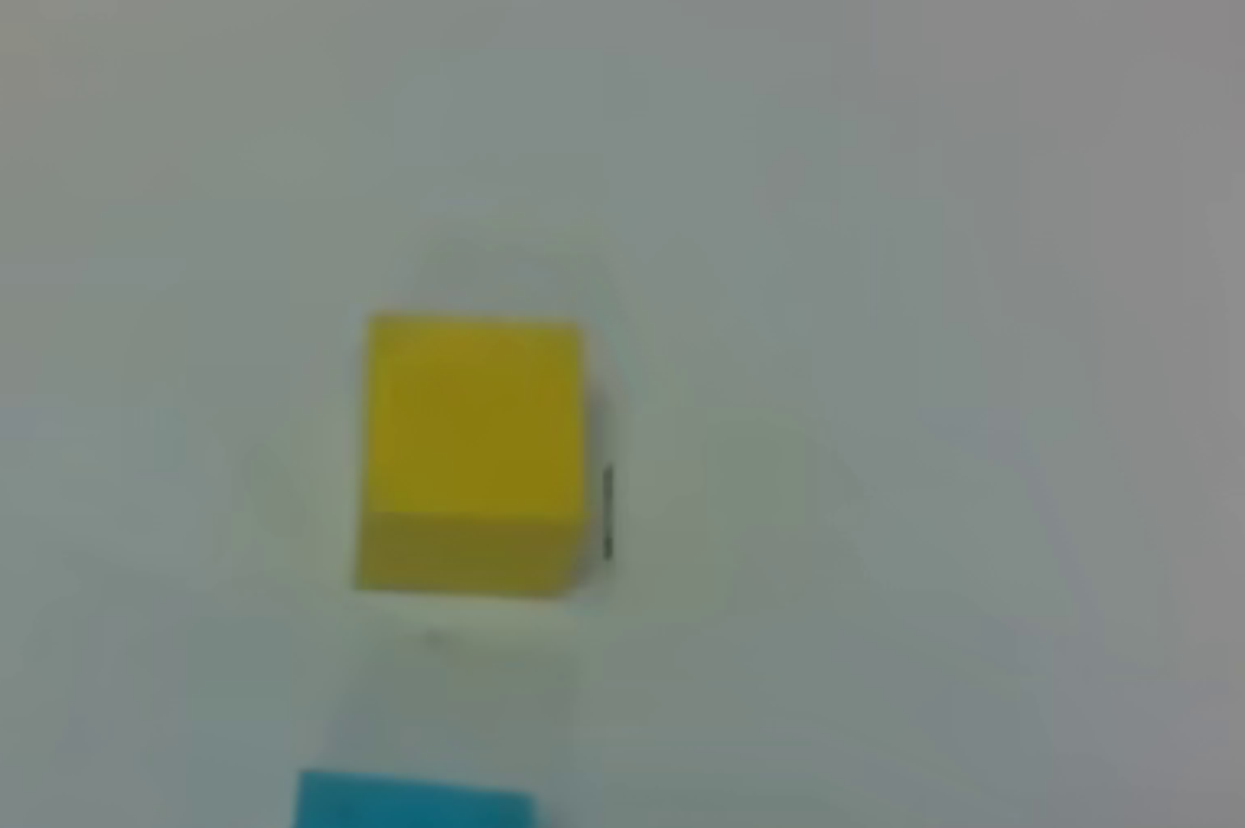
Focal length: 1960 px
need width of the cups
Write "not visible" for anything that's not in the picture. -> not visible
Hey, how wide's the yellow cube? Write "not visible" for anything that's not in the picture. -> That'd be about 4.0 cm.
